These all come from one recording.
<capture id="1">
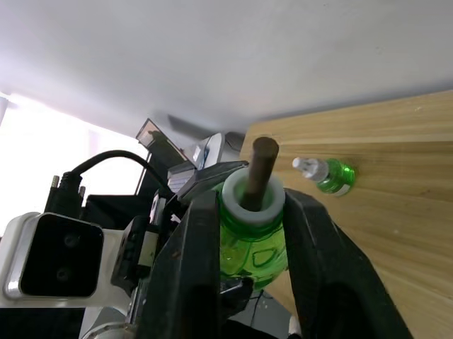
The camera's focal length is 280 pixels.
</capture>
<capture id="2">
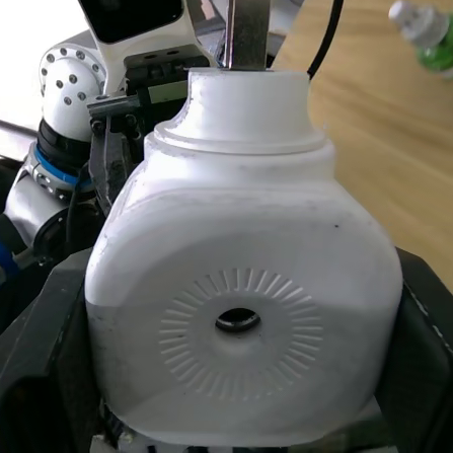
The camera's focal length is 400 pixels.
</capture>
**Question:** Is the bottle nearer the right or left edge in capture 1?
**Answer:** right

